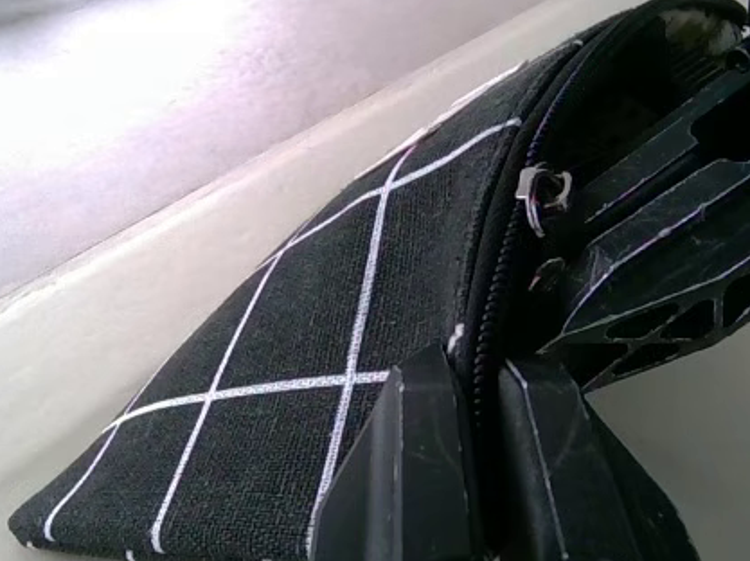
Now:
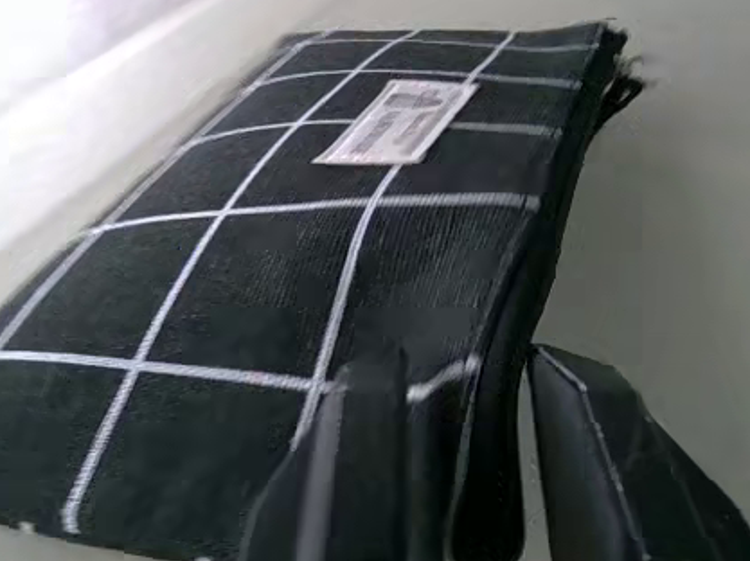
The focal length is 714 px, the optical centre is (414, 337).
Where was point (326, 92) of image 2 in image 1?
hidden
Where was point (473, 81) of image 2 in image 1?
hidden
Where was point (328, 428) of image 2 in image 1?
on the gripper
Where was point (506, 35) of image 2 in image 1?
hidden
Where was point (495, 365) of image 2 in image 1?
on the gripper
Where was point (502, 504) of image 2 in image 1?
on the gripper
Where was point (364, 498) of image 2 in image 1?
on the gripper
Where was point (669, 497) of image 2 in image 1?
on the gripper
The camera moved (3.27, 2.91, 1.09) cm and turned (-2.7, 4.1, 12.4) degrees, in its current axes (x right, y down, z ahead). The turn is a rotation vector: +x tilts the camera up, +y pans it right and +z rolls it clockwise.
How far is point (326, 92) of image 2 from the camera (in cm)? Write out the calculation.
Same point in image 1: hidden, so can't triangulate
Depth ~ 20.0 cm
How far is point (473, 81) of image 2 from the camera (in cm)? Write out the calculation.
Same point in image 1: hidden, so can't triangulate
Depth ~ 19.2 cm
